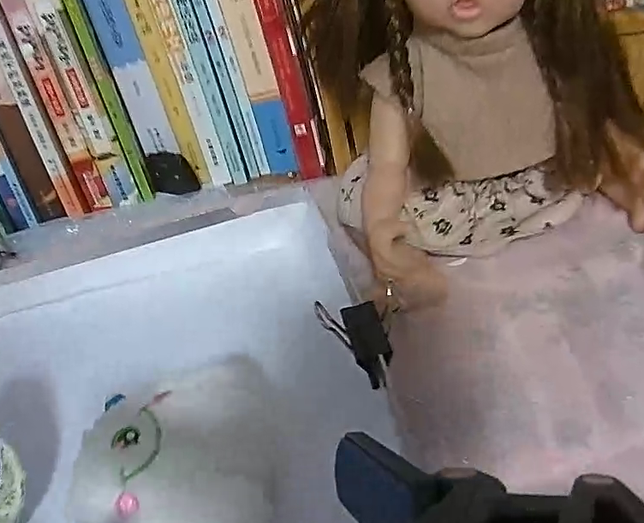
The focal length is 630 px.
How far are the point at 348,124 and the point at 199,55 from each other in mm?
111

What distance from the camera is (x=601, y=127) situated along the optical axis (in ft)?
1.059

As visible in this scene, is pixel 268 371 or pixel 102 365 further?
pixel 102 365

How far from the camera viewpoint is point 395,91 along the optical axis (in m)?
0.321

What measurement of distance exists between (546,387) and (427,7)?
7.10 inches

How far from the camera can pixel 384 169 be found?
0.330 metres

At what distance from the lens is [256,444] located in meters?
0.224

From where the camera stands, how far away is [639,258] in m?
0.316

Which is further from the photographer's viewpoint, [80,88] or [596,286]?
[80,88]

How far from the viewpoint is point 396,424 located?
233 mm

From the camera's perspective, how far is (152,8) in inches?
15.69

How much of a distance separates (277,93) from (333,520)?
0.313 m

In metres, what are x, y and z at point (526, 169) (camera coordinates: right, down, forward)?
(0.115, -0.050, 0.341)

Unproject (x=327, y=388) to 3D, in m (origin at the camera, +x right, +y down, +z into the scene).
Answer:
(0.003, 0.053, 0.266)

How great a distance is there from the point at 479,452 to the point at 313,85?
26.1 cm

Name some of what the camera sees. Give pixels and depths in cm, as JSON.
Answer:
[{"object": "white plush", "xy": [181, 466], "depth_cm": 21.0}, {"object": "binder clip", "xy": [359, 328], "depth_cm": 26.3}, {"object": "doll", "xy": [465, 63], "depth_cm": 31.3}]

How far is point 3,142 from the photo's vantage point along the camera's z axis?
0.422 meters

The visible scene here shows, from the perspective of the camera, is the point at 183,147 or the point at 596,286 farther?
the point at 183,147
